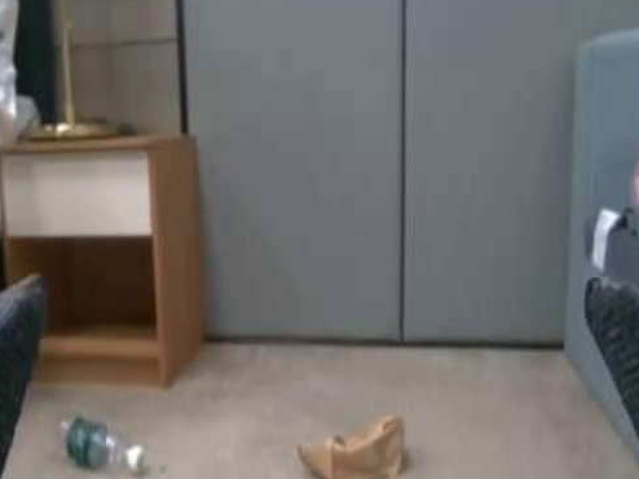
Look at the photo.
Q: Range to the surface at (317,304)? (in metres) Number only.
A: 1.77
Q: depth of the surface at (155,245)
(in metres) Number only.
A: 1.42
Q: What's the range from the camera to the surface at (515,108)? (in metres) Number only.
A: 1.62
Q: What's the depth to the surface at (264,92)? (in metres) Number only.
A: 1.68
